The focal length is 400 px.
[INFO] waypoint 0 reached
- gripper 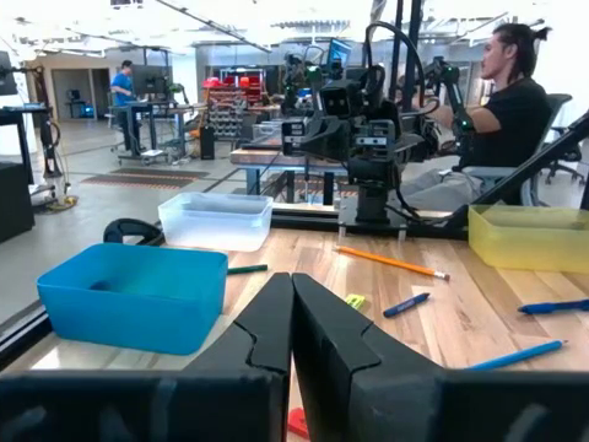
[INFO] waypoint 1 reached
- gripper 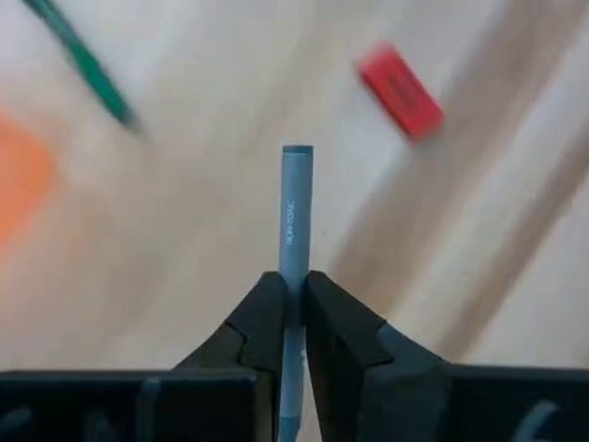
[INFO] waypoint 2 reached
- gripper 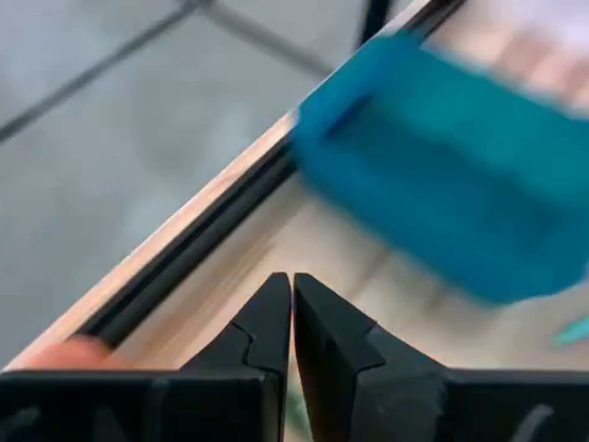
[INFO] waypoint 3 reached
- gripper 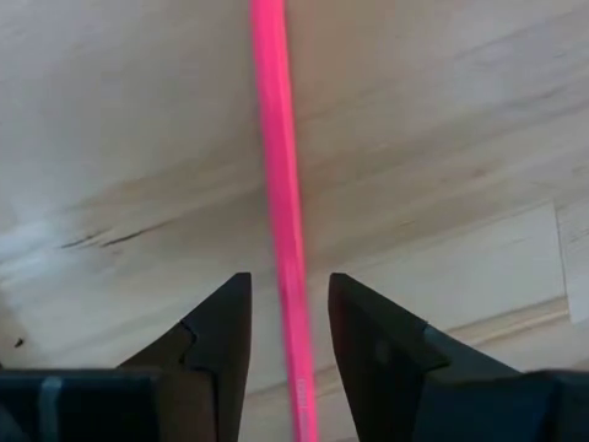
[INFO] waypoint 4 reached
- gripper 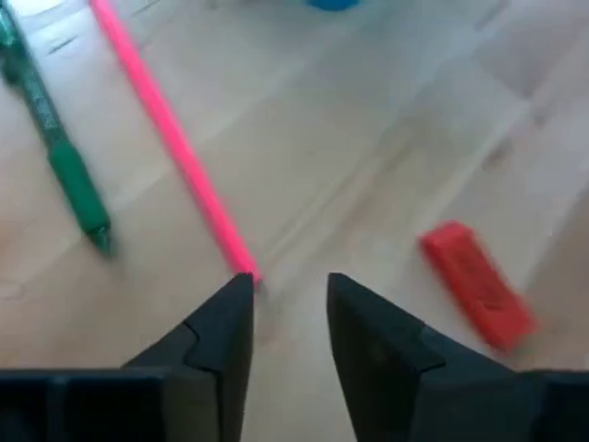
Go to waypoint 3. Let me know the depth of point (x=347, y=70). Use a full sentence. The camera's distance to point (x=347, y=70) comes out to 0.10 m.
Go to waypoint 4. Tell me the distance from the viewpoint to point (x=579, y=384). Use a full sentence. The z-distance from the camera to point (x=579, y=384) is 0.04 m.
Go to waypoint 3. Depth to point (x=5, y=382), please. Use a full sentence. From the lens, point (x=5, y=382) is about 0.03 m away.
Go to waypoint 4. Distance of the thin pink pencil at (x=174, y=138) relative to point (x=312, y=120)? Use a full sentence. Point (x=312, y=120) and the thin pink pencil at (x=174, y=138) are 0.06 m apart.
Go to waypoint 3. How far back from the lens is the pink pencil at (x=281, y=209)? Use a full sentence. The estimated depth of the pink pencil at (x=281, y=209) from the camera is 0.11 m.
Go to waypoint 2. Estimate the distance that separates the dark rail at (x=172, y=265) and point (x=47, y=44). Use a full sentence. The segment joining the dark rail at (x=172, y=265) and point (x=47, y=44) has a length of 1.99 m.
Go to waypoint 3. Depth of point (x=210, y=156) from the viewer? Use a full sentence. The camera is separated from point (x=210, y=156) by 0.10 m.
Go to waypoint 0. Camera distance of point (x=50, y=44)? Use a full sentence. The distance from the camera to point (x=50, y=44) is 4.35 m.
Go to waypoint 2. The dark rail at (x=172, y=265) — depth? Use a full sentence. The scene depth at the dark rail at (x=172, y=265) is 0.26 m.
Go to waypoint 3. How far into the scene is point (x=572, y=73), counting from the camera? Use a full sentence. The z-distance from the camera to point (x=572, y=73) is 0.10 m.
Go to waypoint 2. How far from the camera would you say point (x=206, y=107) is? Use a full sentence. The z-distance from the camera to point (x=206, y=107) is 1.55 m.
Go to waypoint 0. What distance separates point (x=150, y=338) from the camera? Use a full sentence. The z-distance from the camera to point (x=150, y=338) is 0.40 m.
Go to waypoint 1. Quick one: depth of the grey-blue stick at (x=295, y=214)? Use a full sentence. The grey-blue stick at (x=295, y=214) appears at a camera distance of 0.10 m.
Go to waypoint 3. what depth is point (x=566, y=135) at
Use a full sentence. From where the picture was taken, point (x=566, y=135) is about 0.11 m away.
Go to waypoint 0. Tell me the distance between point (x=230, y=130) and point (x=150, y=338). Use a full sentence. The real-world distance between point (x=230, y=130) and point (x=150, y=338) is approximately 5.09 m.
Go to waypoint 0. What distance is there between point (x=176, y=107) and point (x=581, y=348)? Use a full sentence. The distance from point (x=176, y=107) to point (x=581, y=348) is 5.17 m.
